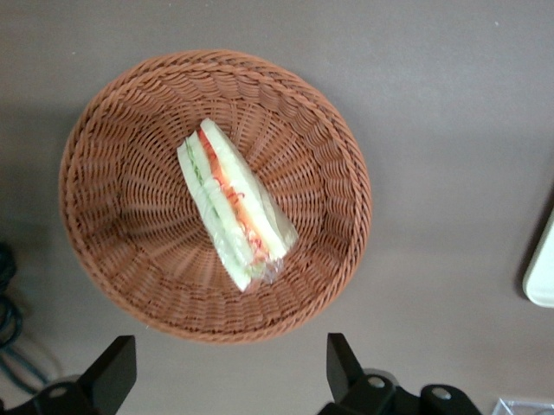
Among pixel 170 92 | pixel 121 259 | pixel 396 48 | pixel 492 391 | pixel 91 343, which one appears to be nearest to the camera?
pixel 170 92

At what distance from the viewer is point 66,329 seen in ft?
1.381

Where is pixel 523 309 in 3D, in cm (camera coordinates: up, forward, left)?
(-12.5, 42.6, -31.1)

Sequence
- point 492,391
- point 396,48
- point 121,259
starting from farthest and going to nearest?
point 492,391, point 121,259, point 396,48

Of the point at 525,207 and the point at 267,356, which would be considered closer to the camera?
the point at 525,207

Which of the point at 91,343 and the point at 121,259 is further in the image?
the point at 91,343

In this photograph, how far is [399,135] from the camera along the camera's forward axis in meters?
0.347

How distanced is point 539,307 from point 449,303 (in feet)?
0.386

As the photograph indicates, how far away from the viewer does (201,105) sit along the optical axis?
31.9 centimetres

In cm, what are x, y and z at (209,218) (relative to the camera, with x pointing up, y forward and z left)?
(-0.5, 27.2, 5.6)

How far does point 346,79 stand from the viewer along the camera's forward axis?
1.073 ft

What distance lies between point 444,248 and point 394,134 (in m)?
0.152

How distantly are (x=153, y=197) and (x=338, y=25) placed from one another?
0.814ft

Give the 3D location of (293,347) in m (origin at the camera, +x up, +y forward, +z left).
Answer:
(-0.177, 0.437, -0.018)

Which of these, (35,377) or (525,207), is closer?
(525,207)

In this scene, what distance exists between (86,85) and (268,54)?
7.07 inches

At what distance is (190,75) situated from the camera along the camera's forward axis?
11.02 inches

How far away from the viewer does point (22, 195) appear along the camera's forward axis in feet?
1.182

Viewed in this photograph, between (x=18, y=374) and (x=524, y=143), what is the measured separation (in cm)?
67.6

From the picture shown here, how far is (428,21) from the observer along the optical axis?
31.2 cm

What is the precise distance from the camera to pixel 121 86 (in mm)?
270

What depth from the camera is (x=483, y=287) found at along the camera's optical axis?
0.413 metres

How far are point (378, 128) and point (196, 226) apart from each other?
216mm
